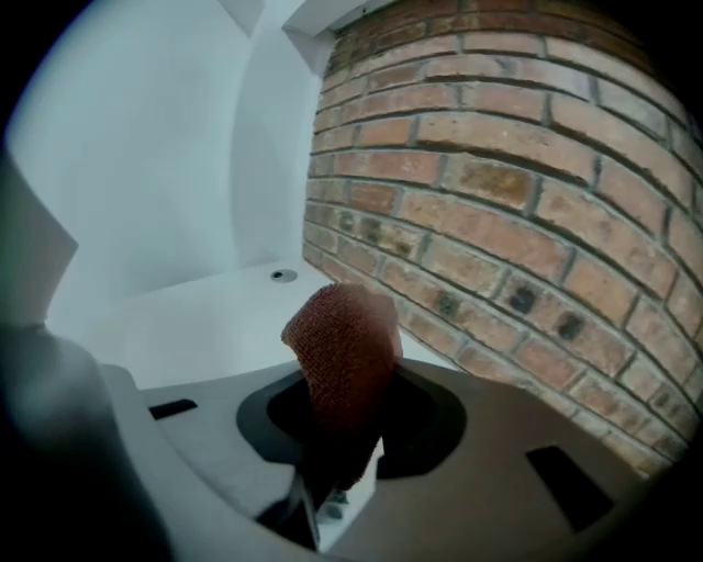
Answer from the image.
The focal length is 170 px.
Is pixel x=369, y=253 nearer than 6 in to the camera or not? No.
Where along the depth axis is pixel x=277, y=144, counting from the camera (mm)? About 344 mm.
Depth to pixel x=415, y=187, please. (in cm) Approximately 22.7 cm.
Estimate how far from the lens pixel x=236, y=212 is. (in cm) About 35.9 cm from the camera.
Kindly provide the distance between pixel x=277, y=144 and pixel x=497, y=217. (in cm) ~49.5 cm
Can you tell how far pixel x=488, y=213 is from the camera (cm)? I'd estimate 16.7 cm.
